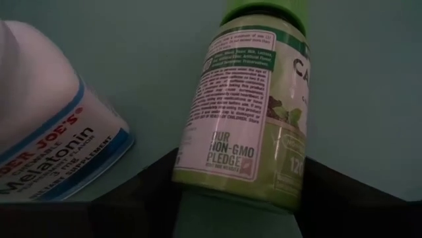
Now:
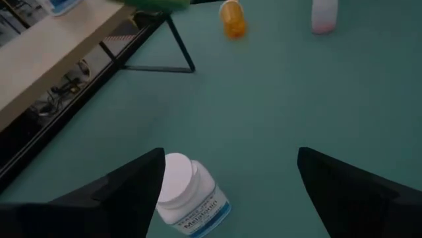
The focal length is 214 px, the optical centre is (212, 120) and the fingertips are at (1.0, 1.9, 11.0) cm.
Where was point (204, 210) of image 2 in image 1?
[54, 151]
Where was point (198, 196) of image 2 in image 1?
[19, 113]
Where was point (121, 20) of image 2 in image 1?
out of view
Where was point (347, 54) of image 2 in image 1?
out of view
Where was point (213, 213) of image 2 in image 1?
[87, 153]
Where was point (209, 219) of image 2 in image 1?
[79, 165]
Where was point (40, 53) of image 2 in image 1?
out of view
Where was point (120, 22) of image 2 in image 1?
out of view
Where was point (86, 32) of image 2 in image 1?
out of view
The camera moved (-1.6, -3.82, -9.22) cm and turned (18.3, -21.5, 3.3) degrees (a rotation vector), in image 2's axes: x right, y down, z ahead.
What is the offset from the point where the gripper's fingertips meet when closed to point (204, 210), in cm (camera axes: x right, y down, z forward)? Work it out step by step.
In image 1: (54, 151)
Lens distortion: small
Without the rotation = (54, 151) rotated by (-18.3, 21.5, -3.3) degrees = (150, 221)
Disparity in x = 150 - 204 = -54 px
Pixels from centre = 150 - 212 = -62 px
Depth = (focal length * move right - pixels from centre * move ahead) / disparity = (214 * (-1.6) - (-62) * (-9.22)) / (-54) = (-342.4 - 571.64) / (-54) = -914.04 / (-54) = 16.9 cm
Right of the camera = (x - centre x) * depth / focal length = (204 - 212) * 16.9 / 214 = -0.6 cm
Down from the camera = (y - centre y) * depth / focal length = (210 - 120) * 16.9 / 214 = 7.1 cm
From the fingertips = (right, down, depth) - fingertips = (-0.6, 7.1, 16.9) - (1.0, 1.9, 11.0) = (-1.6, 5.2, 5.9) cm
Between the fingers? no
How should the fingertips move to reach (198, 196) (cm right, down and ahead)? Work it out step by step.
In image 1: (19, 113)
Lens distortion: small
Without the rotation = (19, 113) rotated by (-18.3, 21.5, -3.3) degrees = (129, 185)
Disparity in x = 129 - 198 = -69 px
Pixels from centre = 129 - 212 = -83 px
Depth = (focal length * move right - pixels from centre * move ahead) / disparity = (214 * (-1.6) - (-83) * (-9.22)) / (-69) = (-342.4 - 765.26) / (-69) = -1107.66 / (-69) = 16.1 cm
Right of the camera = (x - centre x) * depth / focal length = (198 - 212) * 16.1 / 214 = -1.1 cm
Down from the camera = (y - centre y) * depth / focal length = (196 - 120) * 16.1 / 214 = 5.7 cm
From the fingertips = (right, down, depth) - fingertips = (-1.1, 5.7, 16.1) - (1.0, 1.9, 11.0) = (-2.1, 3.8, 5.1) cm
Between the fingers? no
